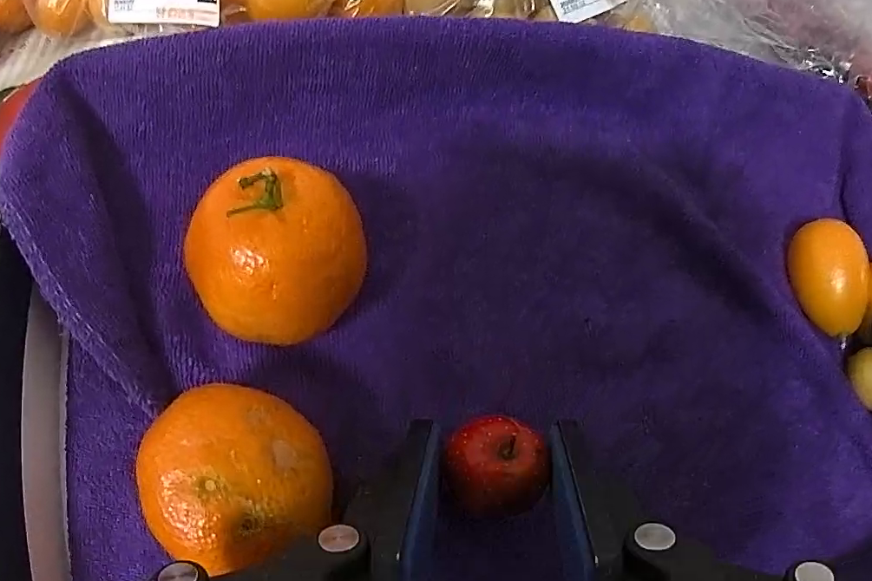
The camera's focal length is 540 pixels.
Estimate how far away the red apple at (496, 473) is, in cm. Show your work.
Real size ≈ 2.2 cm
Edges: (494, 414), (499, 515)
Apparent size = √((499 − 494)² + (515 − 414)²) = 101 px
Distance from the camera = focal length × real size ÷ apparent size = 540 × 2.2 ÷ 101 = 11.8 cm
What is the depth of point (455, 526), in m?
0.117
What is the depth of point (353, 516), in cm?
8.3
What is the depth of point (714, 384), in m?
0.150
